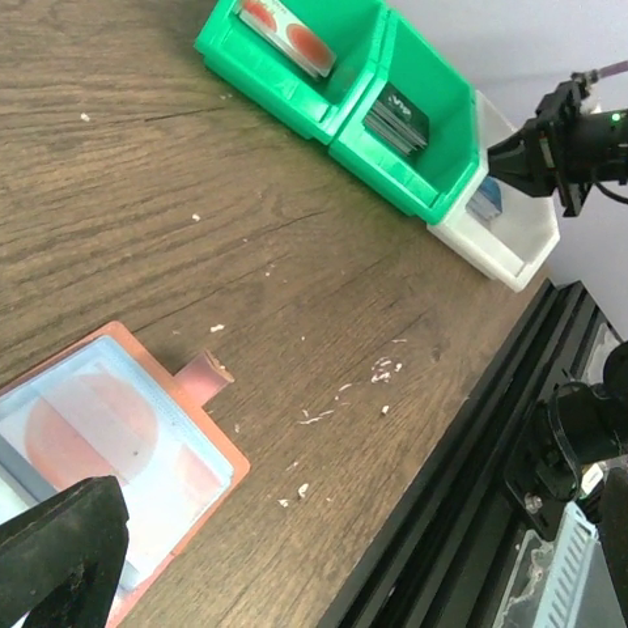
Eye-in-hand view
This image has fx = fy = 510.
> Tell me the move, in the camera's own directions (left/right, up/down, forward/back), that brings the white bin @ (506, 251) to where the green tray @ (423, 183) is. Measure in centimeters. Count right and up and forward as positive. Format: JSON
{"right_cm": -8.6, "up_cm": 5.4, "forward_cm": -4.5}
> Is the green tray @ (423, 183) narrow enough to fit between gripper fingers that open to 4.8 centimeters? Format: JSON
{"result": false}
